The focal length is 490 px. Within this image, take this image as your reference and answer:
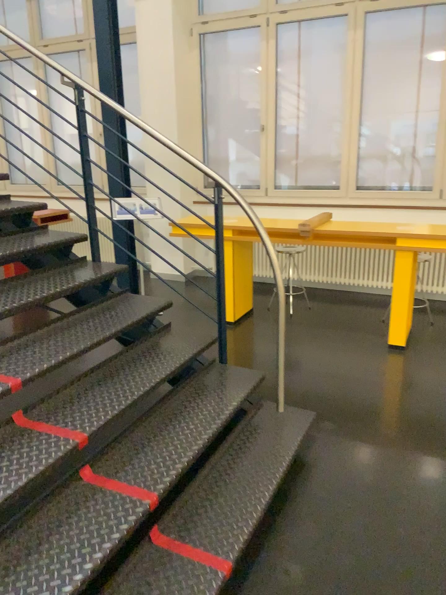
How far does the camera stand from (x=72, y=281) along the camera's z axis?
8.65ft

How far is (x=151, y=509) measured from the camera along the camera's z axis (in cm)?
171

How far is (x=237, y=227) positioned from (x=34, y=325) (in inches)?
88.4

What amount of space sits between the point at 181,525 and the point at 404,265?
8.19ft

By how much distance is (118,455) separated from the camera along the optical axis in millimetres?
1979

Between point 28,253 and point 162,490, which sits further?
point 28,253

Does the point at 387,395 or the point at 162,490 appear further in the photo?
the point at 387,395

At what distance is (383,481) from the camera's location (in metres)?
2.31

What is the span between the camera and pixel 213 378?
264 centimetres

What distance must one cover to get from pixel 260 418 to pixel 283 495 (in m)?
0.47

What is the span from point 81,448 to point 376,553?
1247mm

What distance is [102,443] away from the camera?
2.21 metres

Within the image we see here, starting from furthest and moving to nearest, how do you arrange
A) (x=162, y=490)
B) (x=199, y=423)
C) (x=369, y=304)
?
(x=369, y=304) → (x=199, y=423) → (x=162, y=490)

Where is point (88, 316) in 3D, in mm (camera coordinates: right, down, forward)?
(-683, 128, 2527)

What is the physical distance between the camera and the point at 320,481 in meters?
2.31

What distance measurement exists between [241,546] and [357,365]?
1919 millimetres

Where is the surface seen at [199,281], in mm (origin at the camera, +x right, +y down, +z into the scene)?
(-127, -56, 2834)

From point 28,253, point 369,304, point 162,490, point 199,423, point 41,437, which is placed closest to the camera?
point 41,437

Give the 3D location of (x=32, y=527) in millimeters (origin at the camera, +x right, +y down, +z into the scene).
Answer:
(-609, 761, 1592)

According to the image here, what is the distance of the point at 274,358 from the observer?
11.8 ft

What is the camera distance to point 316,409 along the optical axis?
116 inches

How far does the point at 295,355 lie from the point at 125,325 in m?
1.58

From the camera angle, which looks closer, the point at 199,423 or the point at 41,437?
the point at 41,437
